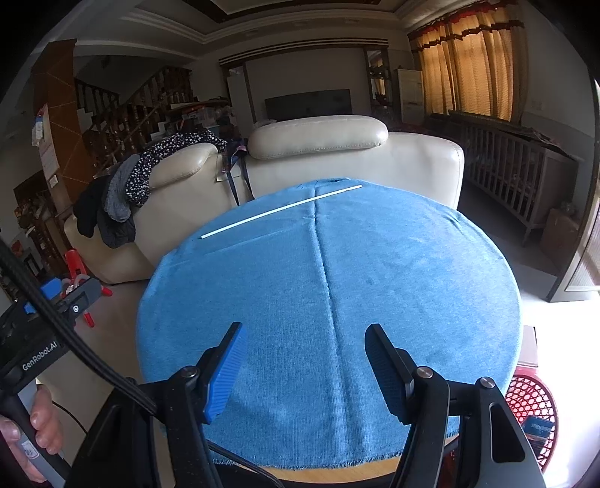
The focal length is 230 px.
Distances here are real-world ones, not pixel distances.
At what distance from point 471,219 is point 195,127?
338.0 cm

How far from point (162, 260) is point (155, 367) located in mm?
347

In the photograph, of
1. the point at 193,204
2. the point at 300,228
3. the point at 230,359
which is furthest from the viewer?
the point at 193,204

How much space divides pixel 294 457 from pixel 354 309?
237 mm

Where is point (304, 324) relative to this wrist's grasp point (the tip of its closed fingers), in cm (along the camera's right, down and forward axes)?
(-0.1, 5.6, 21.9)

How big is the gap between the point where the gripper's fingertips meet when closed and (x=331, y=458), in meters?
0.19

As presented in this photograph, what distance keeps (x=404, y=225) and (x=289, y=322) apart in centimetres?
38.0

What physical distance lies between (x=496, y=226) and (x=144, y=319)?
228.6 cm

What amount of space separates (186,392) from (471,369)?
1.094ft

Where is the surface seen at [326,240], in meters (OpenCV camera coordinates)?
(0.051, -0.056, 0.527)

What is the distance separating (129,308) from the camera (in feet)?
4.25

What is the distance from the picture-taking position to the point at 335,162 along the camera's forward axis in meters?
0.79

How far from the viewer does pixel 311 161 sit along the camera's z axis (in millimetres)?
787

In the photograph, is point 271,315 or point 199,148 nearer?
point 271,315

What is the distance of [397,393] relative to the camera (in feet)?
0.23

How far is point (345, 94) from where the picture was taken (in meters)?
3.46

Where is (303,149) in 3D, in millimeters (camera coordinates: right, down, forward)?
(-3, -405, 740)

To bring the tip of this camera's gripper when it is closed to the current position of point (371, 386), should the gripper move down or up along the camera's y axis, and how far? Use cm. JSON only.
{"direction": "down", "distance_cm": 11.7}

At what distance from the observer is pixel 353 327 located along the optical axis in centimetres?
33.0

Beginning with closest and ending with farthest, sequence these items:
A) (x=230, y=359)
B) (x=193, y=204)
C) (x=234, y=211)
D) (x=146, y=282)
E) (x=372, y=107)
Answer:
1. (x=230, y=359)
2. (x=234, y=211)
3. (x=193, y=204)
4. (x=146, y=282)
5. (x=372, y=107)

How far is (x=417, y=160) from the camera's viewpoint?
0.73m

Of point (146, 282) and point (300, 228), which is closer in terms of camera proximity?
point (300, 228)

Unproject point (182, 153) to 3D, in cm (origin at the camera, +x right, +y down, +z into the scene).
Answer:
(-51.2, -46.9, 79.3)

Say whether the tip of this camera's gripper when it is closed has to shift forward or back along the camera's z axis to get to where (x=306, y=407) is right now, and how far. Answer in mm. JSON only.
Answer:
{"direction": "forward", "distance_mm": 114}

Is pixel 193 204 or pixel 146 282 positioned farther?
pixel 146 282

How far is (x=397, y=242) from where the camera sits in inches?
18.96

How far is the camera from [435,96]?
8.836 ft
